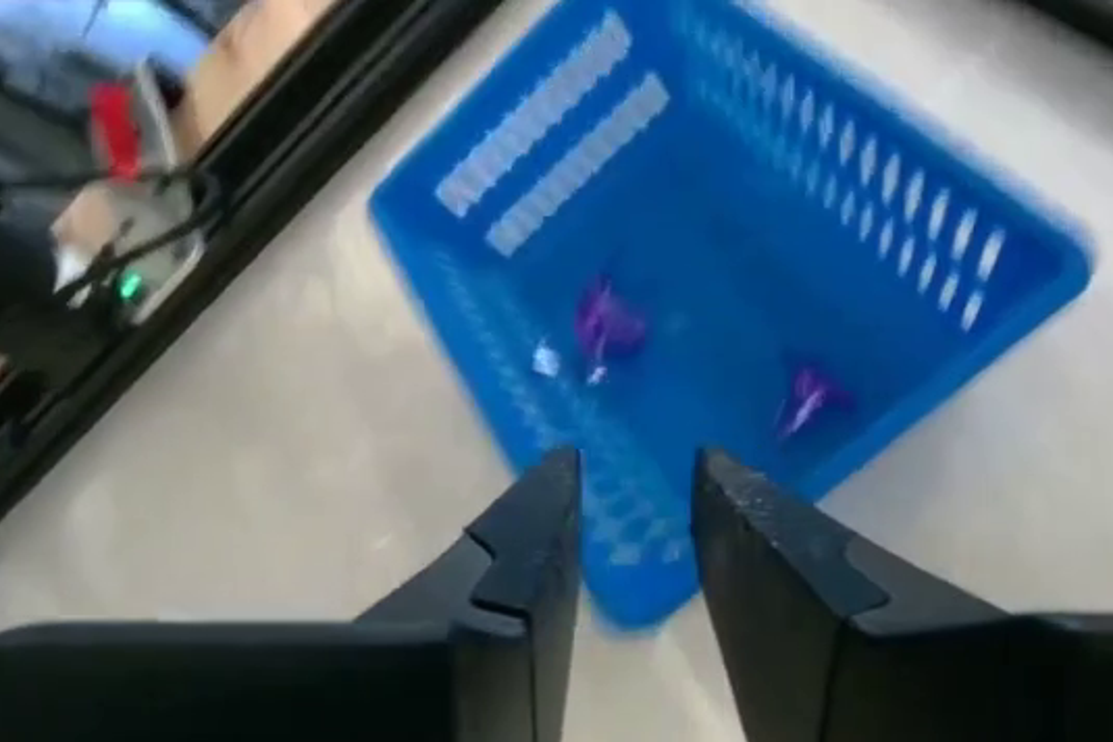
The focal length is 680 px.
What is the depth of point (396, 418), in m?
0.256
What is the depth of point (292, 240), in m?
0.318
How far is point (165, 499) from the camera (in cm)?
30.7
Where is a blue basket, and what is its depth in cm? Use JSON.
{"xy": [666, 154], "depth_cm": 22.8}
